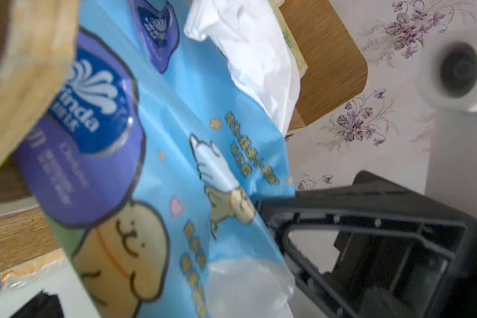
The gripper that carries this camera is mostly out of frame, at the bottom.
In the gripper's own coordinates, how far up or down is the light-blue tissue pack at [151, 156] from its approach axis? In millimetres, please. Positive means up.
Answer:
45
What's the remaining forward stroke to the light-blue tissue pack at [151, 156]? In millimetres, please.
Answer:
7
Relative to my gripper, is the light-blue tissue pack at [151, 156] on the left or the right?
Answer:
left
